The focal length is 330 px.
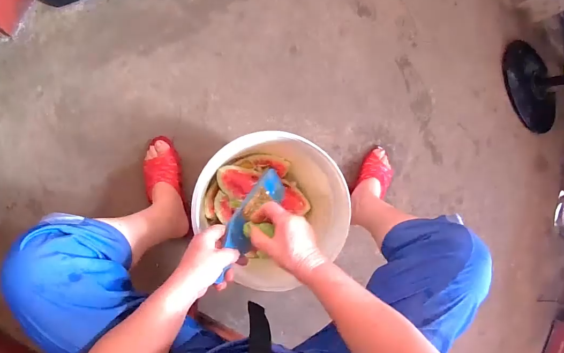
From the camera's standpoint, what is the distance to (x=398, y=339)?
0.337 metres

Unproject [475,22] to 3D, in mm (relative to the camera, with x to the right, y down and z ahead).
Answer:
(739, -611, 1008)

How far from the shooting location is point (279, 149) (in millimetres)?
755

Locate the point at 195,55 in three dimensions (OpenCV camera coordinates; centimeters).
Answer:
(-21.0, -30.5, 76.1)

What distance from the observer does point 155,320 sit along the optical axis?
0.343 m

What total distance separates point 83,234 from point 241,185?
346 millimetres

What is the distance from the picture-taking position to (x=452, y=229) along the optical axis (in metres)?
0.467

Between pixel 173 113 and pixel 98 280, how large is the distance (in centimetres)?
48.1

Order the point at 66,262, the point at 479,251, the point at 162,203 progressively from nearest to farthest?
the point at 66,262 < the point at 479,251 < the point at 162,203

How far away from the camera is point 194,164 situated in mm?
756

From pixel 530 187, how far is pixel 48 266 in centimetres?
158.4

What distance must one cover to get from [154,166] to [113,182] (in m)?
0.135

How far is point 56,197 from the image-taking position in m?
0.688

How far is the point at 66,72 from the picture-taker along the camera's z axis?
70.2cm

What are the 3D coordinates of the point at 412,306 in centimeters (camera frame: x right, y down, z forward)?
(18.5, 17.6, 40.7)

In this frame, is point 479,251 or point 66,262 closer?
point 66,262

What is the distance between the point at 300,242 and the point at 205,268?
132mm

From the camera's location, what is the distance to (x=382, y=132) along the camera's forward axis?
2.892 feet

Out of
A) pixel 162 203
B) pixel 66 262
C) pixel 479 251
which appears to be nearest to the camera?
pixel 66 262

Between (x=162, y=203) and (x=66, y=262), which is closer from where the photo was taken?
(x=66, y=262)

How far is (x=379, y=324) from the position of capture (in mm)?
360

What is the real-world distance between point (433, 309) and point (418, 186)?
0.578 metres
